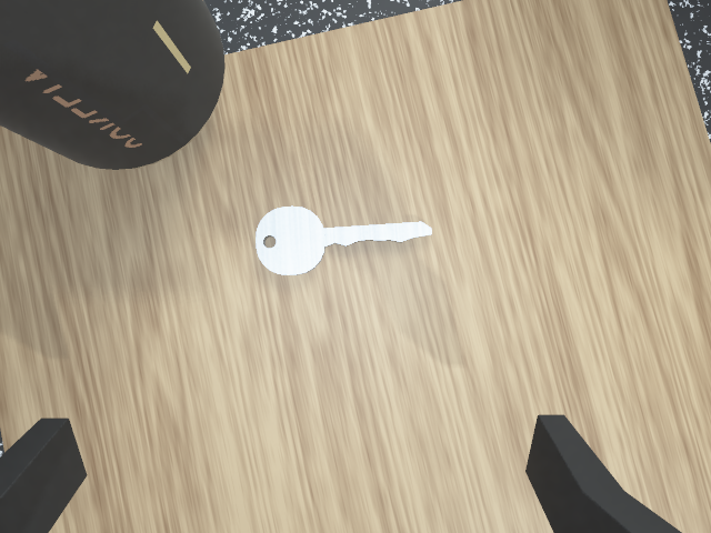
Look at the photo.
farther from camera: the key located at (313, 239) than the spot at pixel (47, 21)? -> yes
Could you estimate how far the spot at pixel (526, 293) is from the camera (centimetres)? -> 13.4 centimetres
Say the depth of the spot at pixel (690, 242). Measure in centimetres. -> 13.5 centimetres
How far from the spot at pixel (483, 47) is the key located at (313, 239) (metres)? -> 0.084 metres
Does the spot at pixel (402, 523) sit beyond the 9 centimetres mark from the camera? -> yes
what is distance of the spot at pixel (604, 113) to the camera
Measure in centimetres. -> 13.8 centimetres
